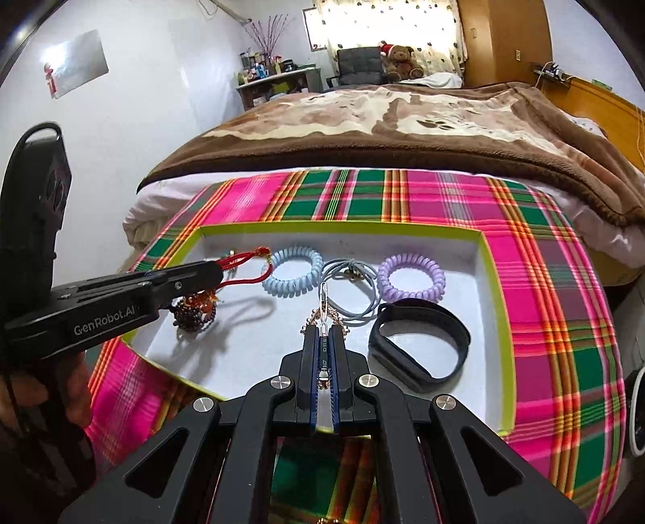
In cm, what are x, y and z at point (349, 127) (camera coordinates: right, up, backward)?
(8.7, 42.8, -65.2)

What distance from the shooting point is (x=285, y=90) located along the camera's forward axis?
1.976m

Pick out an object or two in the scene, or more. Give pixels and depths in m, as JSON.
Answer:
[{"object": "white tray", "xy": [490, 277], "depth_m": 0.144}]

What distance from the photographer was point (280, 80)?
1.901 metres

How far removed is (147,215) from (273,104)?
0.977m

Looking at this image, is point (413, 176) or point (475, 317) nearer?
point (475, 317)

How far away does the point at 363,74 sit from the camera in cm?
172.8

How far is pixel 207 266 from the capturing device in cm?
15.7

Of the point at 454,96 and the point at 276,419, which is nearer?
the point at 276,419

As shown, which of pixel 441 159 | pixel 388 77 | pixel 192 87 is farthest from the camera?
pixel 388 77

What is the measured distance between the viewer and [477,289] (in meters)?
0.166

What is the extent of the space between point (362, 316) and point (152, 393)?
0.183 m

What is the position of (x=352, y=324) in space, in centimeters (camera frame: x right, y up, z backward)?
(2.2, -3.8, -16.9)

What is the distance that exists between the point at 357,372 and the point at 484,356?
10.8 centimetres

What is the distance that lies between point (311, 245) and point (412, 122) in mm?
714

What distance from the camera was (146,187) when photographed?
589 mm

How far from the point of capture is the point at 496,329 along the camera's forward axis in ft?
0.406

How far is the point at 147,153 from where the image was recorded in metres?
1.163
